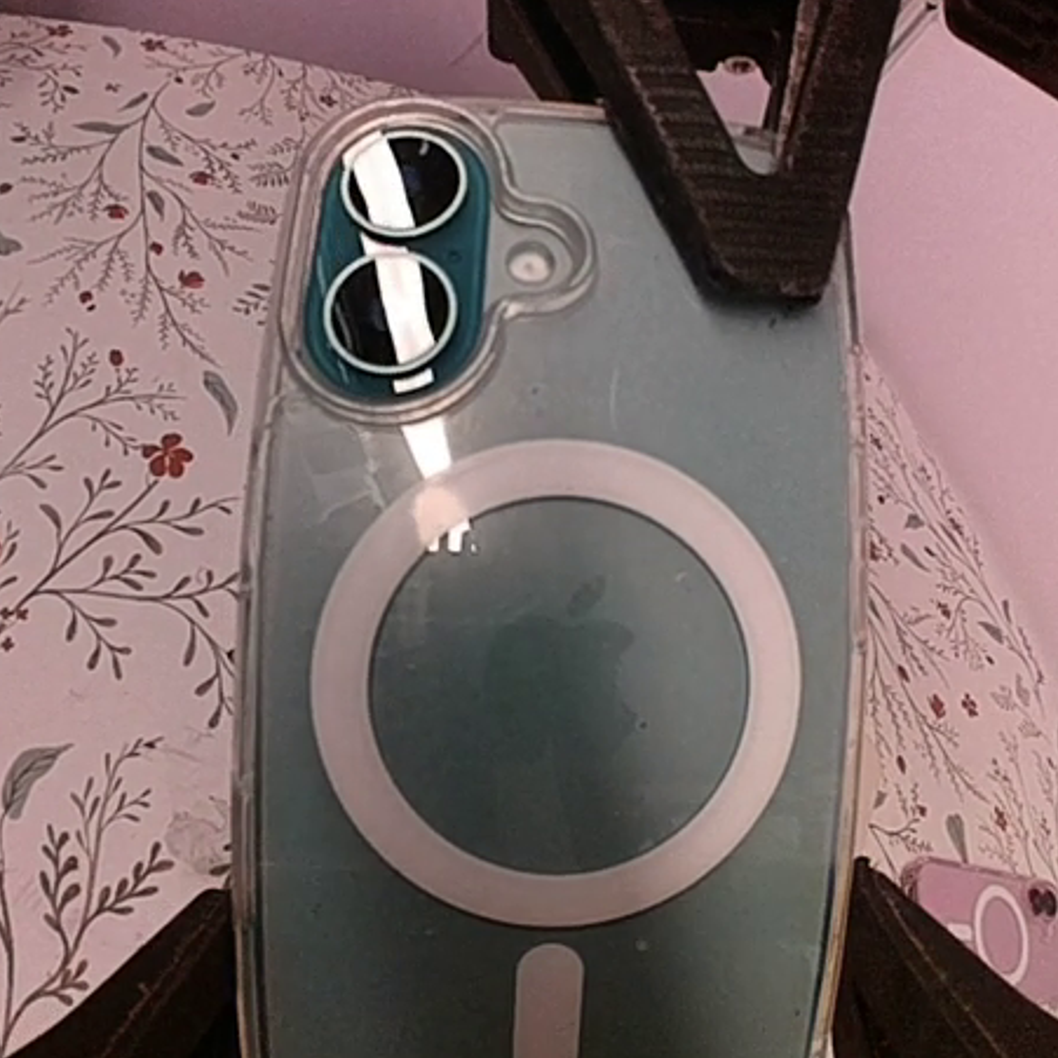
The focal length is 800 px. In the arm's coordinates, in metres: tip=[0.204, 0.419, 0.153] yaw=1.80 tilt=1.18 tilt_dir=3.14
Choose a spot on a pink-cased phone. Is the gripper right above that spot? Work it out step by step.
Pink-cased phone: at (1005, 916)
Going straight down, the gripper lands at: (542, 932)
Gap right in the picture ≈ 0.350 m
Gap up in the picture ≈ 0.029 m
Picture right, in the arm's axes = (cos(yaw), sin(yaw)) = (cos(1.80), sin(1.80)) = (-0.227, 0.974)
Picture up, in the arm's axes = (-sin(yaw), cos(yaw)) = (-0.974, -0.227)
Move = gap right × picture right + gap up × picture up = 0.350 × (-0.227, 0.974) + 0.029 × (-0.974, -0.227) = (-0.108, 0.334) m
New position = tip + move = (0.204, 0.419) + (-0.108, 0.334) = (0.096, 0.753) m
Length of the move = √((-0.108)² + 0.334²) = 0.351 m
Lined up (within 0.02 m)? 0.351 ≥ 0.02, so no
